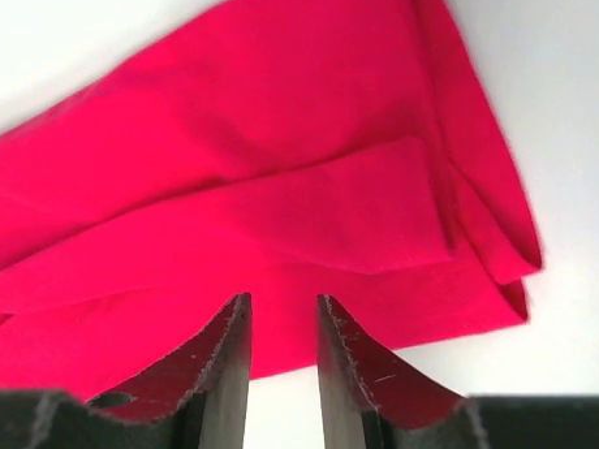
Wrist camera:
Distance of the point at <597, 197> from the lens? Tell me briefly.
Somewhere near 0.18 metres.
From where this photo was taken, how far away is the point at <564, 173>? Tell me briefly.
Approximately 0.18 metres.
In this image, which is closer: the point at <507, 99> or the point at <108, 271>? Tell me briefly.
The point at <507, 99> is closest.
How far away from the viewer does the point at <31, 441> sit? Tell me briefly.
It's about 0.03 metres away.
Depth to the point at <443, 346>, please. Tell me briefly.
Its depth is about 0.23 metres.
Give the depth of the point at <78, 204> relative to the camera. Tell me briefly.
It's roughly 0.29 metres from the lens.
